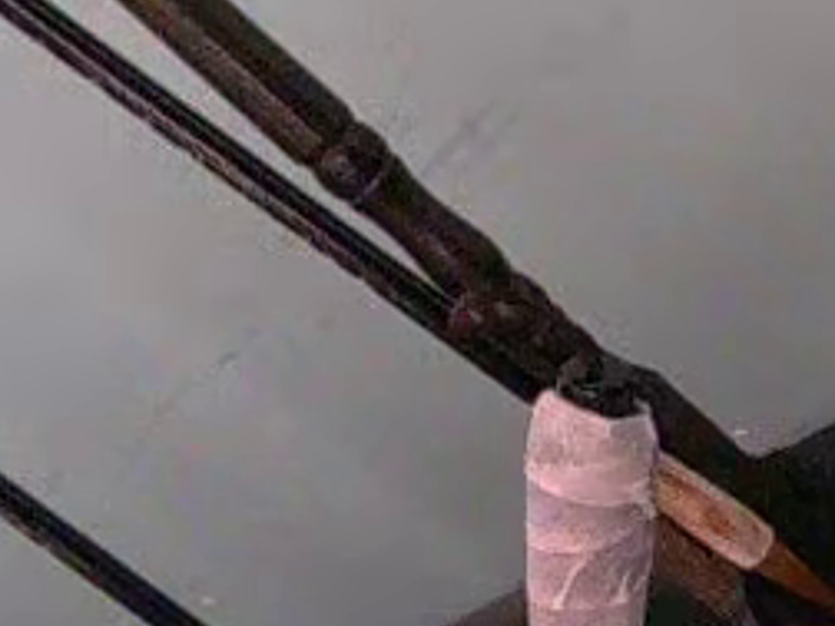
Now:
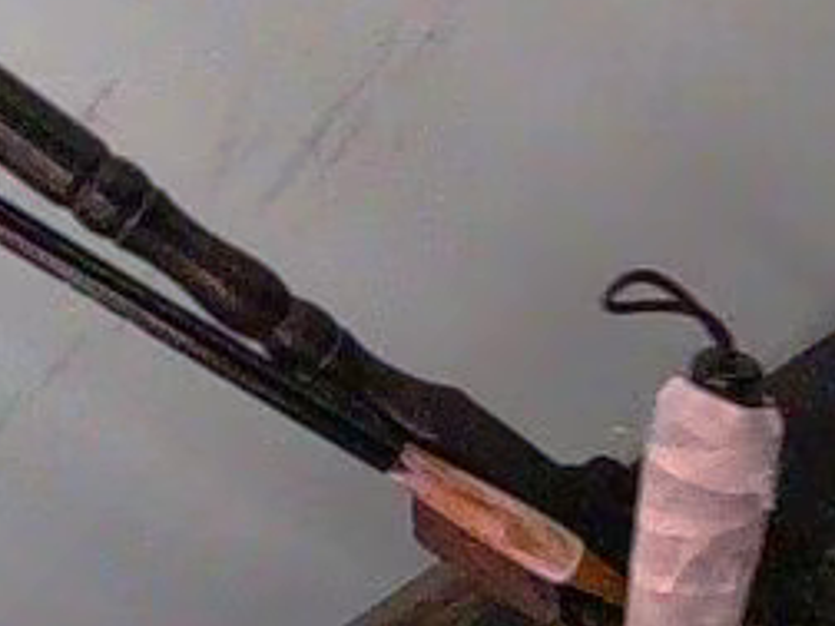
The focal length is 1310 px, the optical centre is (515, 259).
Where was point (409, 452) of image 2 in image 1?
hidden
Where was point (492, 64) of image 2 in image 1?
[661, 62]
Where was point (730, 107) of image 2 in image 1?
out of view
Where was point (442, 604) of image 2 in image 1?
hidden
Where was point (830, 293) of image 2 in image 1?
out of view
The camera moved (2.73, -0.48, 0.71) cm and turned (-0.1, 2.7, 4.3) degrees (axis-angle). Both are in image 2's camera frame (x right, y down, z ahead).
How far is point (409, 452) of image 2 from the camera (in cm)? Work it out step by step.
Match in image 1: hidden, so can't triangulate
Estimated depth ≈ 22.7 cm
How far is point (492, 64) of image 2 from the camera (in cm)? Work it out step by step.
Match in image 1: (661, 62)
Lens distortion: small
Without the rotation = (661, 62) rotated by (0.1, -2.7, -4.3) degrees = (584, 52)
Shift in x = 584 - 492 = 92 px
Pixels from centre = 584 - 515 = 69 px
Depth = (focal length * move right - pixels from centre * move ahead) / shift = (1310 * 2.73 - 69 * 0.71) / 92 = (3576.3 - 48.99) / 92 = 3527.31 / 92 = 38.3 cm
